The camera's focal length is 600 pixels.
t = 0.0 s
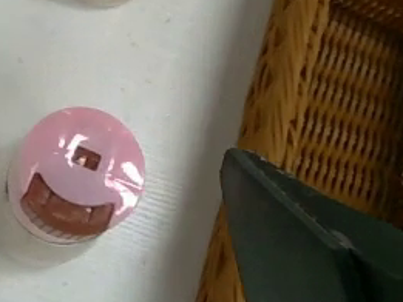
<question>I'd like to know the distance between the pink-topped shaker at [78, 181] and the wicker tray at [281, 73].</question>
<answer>distance from the pink-topped shaker at [78, 181] to the wicker tray at [281, 73] is roughly 0.141 m</answer>
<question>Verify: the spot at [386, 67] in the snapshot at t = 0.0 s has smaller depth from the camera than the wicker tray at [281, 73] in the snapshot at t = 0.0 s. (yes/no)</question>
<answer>No.</answer>
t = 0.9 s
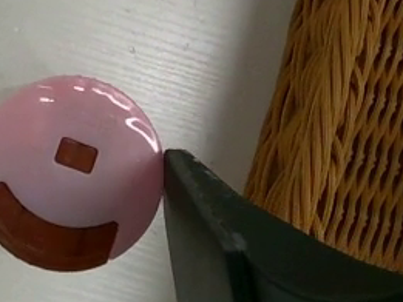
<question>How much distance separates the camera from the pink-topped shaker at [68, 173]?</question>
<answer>By my estimate, the pink-topped shaker at [68, 173] is 0.137 m from the camera.</answer>
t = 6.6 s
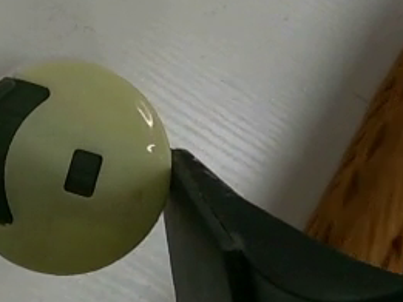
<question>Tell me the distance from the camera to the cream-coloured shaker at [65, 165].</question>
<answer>The camera sees the cream-coloured shaker at [65, 165] at a depth of 0.127 m.</answer>
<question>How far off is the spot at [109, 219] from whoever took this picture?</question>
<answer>The camera depth at the spot at [109, 219] is 0.133 m.</answer>
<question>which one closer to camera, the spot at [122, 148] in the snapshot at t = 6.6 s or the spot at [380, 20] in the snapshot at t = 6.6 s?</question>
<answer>In the comparison between the spot at [122, 148] in the snapshot at t = 6.6 s and the spot at [380, 20] in the snapshot at t = 6.6 s, the closer to the camera is the spot at [122, 148] in the snapshot at t = 6.6 s.</answer>
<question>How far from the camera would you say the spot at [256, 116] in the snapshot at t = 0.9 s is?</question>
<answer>From the lens, the spot at [256, 116] in the snapshot at t = 0.9 s is about 0.274 m away.</answer>
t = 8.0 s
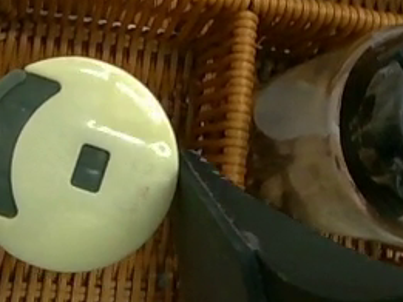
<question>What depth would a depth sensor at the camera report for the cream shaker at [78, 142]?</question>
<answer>The cream shaker at [78, 142] appears at a camera distance of 0.124 m.</answer>
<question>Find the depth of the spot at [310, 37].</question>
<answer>Measured from the camera, the spot at [310, 37] is 0.226 m away.</answer>
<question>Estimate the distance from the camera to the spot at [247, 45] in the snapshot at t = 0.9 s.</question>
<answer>The camera is separated from the spot at [247, 45] in the snapshot at t = 0.9 s by 0.273 m.</answer>
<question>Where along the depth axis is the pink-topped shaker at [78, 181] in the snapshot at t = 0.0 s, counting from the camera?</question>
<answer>Seen from the camera, the pink-topped shaker at [78, 181] in the snapshot at t = 0.0 s lies at a depth of 0.209 m.</answer>
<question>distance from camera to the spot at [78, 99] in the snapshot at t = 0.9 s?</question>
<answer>Seen from the camera, the spot at [78, 99] in the snapshot at t = 0.9 s lies at a depth of 0.138 m.</answer>
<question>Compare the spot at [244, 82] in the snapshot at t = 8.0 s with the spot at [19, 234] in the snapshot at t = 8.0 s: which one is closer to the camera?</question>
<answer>Comparing how far the spot at [244, 82] in the snapshot at t = 8.0 s and the spot at [19, 234] in the snapshot at t = 8.0 s are from the camera, the nearer is the spot at [19, 234] in the snapshot at t = 8.0 s.</answer>
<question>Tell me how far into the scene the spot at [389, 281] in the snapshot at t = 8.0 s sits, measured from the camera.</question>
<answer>Looking through the camera, the spot at [389, 281] in the snapshot at t = 8.0 s is about 0.073 m away.</answer>
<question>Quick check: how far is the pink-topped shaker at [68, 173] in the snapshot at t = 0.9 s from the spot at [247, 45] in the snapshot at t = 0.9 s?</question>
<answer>distance from the pink-topped shaker at [68, 173] in the snapshot at t = 0.9 s to the spot at [247, 45] in the snapshot at t = 0.9 s is roughly 0.154 m</answer>
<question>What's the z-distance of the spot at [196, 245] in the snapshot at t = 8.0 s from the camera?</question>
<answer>Looking through the camera, the spot at [196, 245] in the snapshot at t = 8.0 s is about 0.119 m away.</answer>
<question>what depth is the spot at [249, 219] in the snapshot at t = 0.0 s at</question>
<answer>The camera sees the spot at [249, 219] in the snapshot at t = 0.0 s at a depth of 0.131 m.</answer>
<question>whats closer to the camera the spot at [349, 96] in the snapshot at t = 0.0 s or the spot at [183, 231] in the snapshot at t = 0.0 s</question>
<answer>Checking the spot at [349, 96] in the snapshot at t = 0.0 s against the spot at [183, 231] in the snapshot at t = 0.0 s, the one with less depth is the spot at [183, 231] in the snapshot at t = 0.0 s.</answer>
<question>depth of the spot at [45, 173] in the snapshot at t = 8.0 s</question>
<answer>Looking through the camera, the spot at [45, 173] in the snapshot at t = 8.0 s is about 0.123 m away.</answer>
